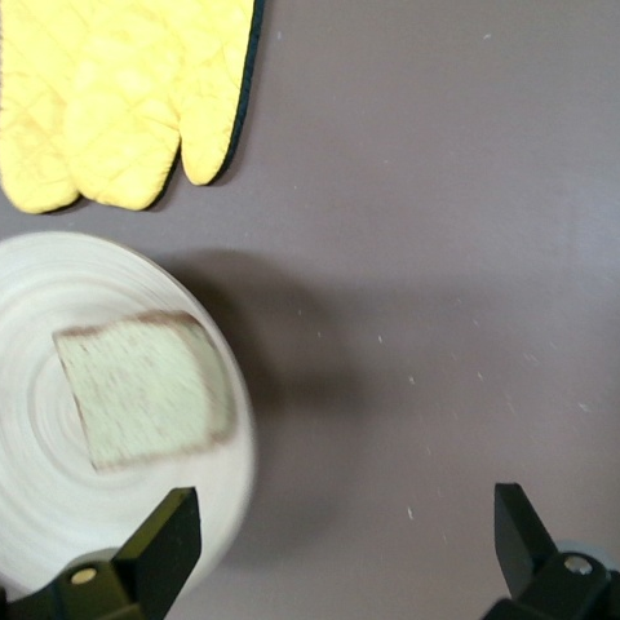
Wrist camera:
Prompt: Give a pixel on the bread, and its distance along the optical axis in metres. Answer in JSON.
Response: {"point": [145, 388], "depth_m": 0.36}

Prompt: Along the viewing direction, how far away is the plate near (14, 510), in metres? Roughly is fine. Answer in JSON.
Response: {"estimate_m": 0.44}

